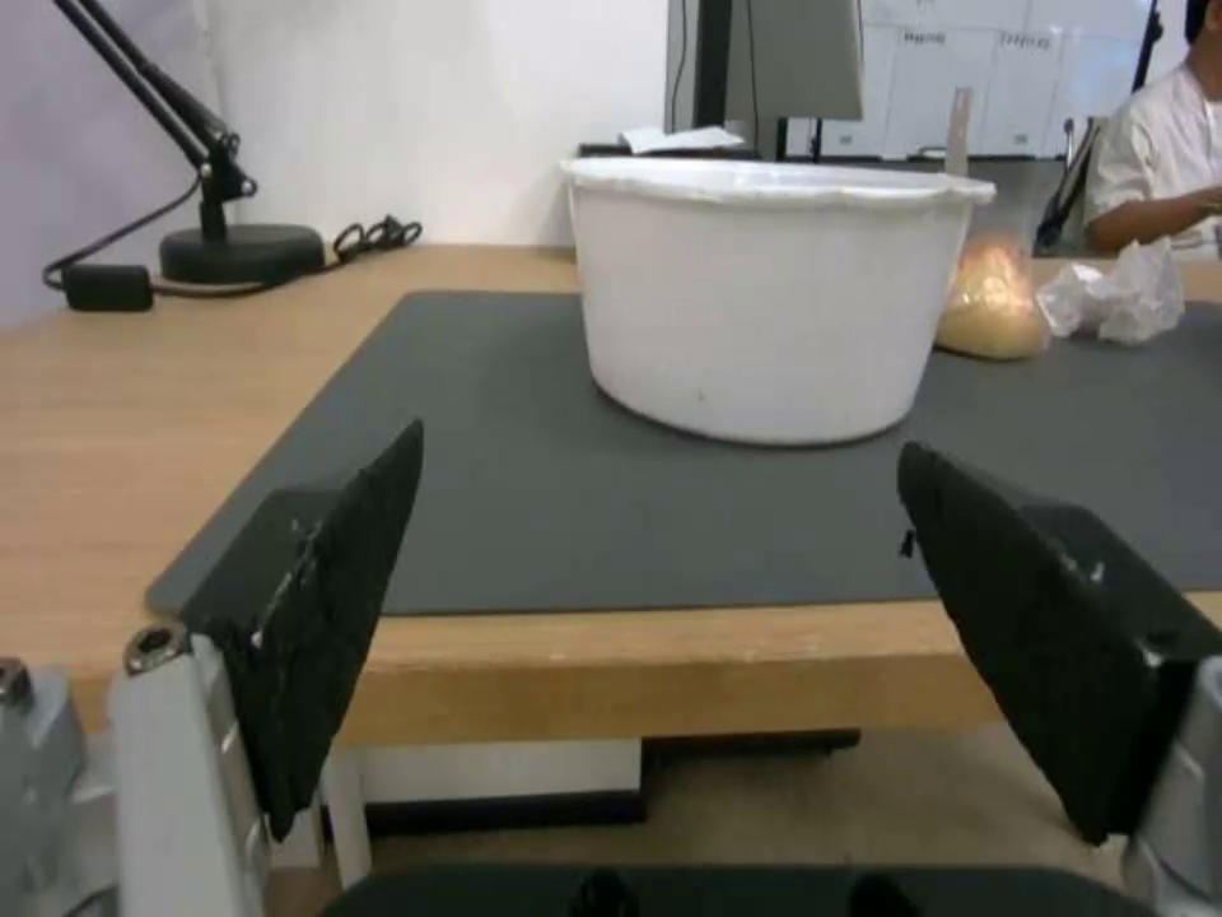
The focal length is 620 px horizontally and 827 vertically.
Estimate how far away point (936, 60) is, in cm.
267.1
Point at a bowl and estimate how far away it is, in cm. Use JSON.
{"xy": [770, 293], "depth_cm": 27.4}
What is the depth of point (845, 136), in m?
2.700
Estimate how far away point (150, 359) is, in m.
0.403
